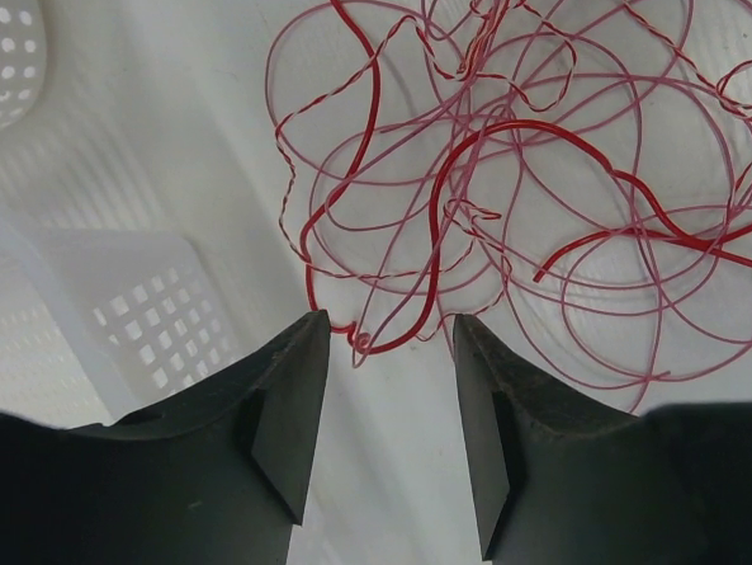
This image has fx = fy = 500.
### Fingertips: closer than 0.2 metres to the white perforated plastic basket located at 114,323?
yes

